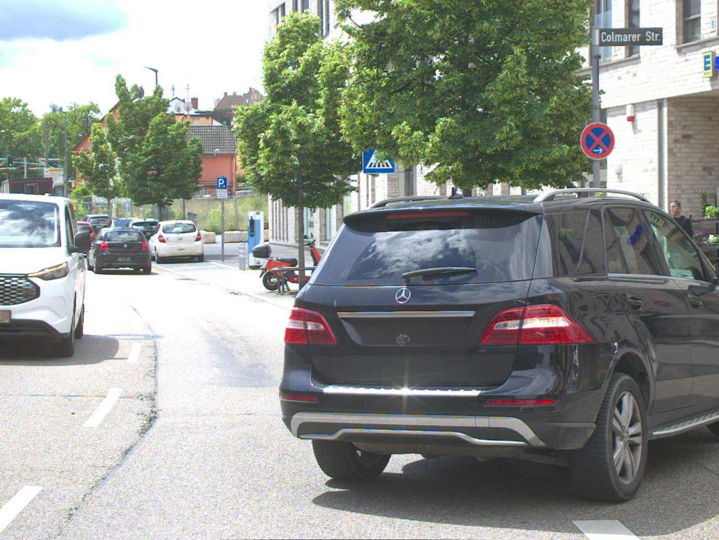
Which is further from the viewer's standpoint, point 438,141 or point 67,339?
point 438,141

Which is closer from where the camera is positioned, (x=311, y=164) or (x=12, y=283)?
(x=12, y=283)

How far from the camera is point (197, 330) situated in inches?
924

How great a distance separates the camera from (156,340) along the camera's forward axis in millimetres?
21228

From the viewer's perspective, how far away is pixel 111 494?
30.0 ft

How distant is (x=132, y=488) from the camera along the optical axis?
9370 millimetres

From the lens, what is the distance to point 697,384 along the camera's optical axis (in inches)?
383

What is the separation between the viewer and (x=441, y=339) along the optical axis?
8152mm

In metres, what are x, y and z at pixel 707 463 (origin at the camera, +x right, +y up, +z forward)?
(2.35, -1.30, 10.44)

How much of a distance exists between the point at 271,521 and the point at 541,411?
1593 millimetres

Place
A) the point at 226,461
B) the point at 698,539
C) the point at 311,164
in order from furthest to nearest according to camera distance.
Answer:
the point at 311,164 → the point at 226,461 → the point at 698,539

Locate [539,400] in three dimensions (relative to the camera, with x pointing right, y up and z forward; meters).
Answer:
(0.92, -0.66, 7.84)

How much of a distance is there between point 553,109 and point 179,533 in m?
10.8

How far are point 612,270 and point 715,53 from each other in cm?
1905

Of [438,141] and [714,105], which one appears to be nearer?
[438,141]

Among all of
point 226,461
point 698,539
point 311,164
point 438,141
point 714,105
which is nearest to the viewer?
point 698,539

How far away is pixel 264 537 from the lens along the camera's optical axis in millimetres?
7844

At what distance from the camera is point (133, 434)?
39.1ft

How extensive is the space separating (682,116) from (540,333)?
2107 centimetres

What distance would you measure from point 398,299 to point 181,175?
51569 mm

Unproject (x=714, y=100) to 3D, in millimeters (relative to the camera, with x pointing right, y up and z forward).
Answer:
(6496, 3078, 28242)

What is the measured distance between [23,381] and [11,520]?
24.4 ft

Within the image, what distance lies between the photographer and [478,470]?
8.52m
